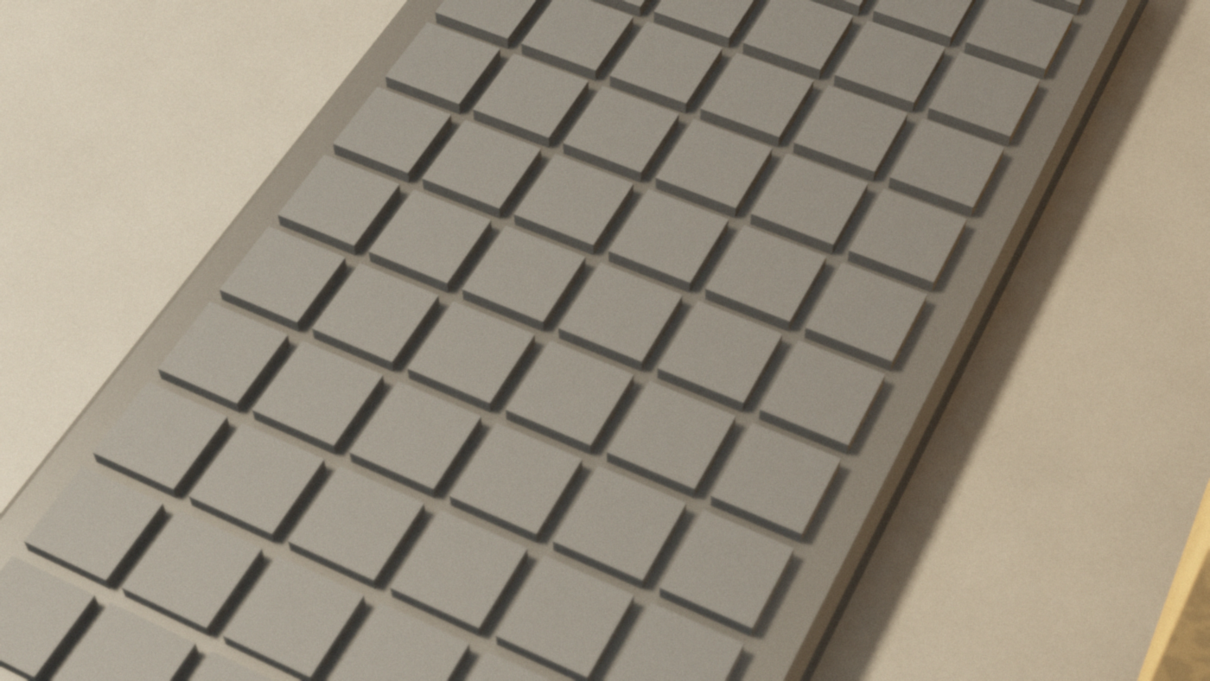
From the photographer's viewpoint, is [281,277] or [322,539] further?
[281,277]

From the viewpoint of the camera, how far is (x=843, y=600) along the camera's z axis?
334 millimetres

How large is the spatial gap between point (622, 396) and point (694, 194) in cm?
4.6

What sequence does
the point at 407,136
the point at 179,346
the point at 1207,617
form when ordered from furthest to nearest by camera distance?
1. the point at 407,136
2. the point at 179,346
3. the point at 1207,617

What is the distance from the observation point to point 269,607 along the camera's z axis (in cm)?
32.5

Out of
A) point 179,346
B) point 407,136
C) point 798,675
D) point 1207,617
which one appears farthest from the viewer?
point 407,136

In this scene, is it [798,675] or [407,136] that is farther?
[407,136]

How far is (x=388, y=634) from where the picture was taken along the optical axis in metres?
0.32

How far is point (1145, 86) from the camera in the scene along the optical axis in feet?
1.35

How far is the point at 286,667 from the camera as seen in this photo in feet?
1.05

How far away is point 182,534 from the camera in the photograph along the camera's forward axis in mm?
333

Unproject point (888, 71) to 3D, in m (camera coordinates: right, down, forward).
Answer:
(0.054, -0.051, 0.392)

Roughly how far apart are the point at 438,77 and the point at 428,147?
0.02m

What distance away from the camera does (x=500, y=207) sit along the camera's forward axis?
373 mm

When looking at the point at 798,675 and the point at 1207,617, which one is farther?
the point at 798,675

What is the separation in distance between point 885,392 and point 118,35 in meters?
0.18

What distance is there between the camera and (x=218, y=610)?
325 millimetres

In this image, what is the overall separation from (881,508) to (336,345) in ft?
0.32

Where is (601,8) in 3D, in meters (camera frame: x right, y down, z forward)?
(-0.001, -0.065, 0.402)

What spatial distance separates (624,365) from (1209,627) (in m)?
0.13

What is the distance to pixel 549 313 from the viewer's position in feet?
1.18

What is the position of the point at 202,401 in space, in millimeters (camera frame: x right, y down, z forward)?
(-68, 10, 352)
